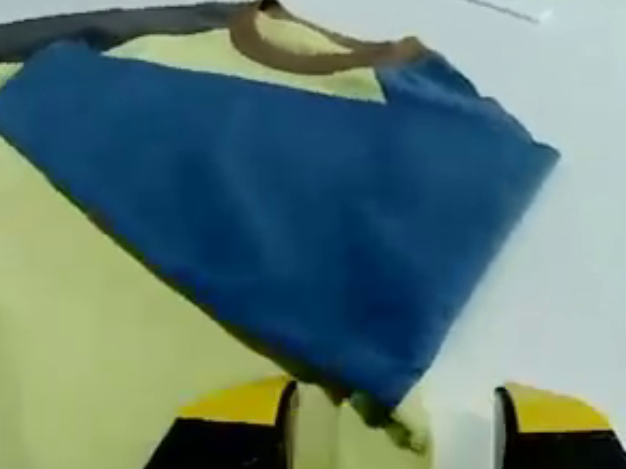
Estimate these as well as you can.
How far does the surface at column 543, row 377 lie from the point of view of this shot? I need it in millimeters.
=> about 133 mm
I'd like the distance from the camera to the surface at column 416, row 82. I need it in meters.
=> about 0.231 m
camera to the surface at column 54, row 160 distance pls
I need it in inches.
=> about 8.2 in
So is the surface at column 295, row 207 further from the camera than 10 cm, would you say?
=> yep
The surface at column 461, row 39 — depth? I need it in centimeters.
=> about 28.1 cm
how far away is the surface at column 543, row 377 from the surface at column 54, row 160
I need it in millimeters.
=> about 237 mm
